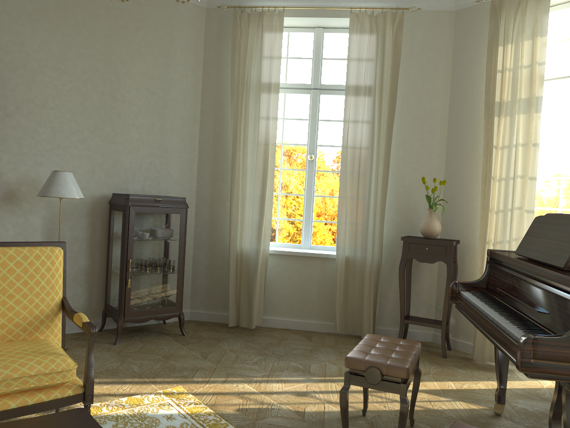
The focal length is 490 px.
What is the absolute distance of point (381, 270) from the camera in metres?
5.31

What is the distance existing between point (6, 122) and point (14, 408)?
294 centimetres

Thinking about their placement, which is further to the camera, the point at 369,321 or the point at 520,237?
the point at 369,321

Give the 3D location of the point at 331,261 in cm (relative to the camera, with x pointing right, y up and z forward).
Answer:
(51, -51, 538)

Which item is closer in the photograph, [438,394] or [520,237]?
[438,394]

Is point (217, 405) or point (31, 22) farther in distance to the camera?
point (31, 22)

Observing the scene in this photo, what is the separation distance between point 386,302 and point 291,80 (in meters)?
2.72

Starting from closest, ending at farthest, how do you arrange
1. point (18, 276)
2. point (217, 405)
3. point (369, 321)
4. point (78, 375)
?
point (18, 276), point (217, 405), point (78, 375), point (369, 321)

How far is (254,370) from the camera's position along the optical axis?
407 centimetres

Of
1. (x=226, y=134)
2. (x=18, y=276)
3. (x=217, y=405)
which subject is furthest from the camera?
(x=226, y=134)

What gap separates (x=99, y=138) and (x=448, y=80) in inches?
142

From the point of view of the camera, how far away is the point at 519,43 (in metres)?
4.43

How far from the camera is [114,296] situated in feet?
15.4

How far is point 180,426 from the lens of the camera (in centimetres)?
301

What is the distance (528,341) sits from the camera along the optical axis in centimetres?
208

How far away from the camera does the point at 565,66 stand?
458 cm

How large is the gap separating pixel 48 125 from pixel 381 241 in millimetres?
3448

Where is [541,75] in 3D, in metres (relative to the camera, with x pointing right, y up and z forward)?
(2.22, 1.19, 4.26)

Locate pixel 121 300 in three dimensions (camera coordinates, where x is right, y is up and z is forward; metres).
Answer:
(-1.51, -0.80, 4.56)

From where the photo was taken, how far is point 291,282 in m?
5.44

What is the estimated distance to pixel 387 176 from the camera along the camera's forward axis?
16.8ft

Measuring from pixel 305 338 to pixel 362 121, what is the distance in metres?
2.32

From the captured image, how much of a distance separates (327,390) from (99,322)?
8.26ft
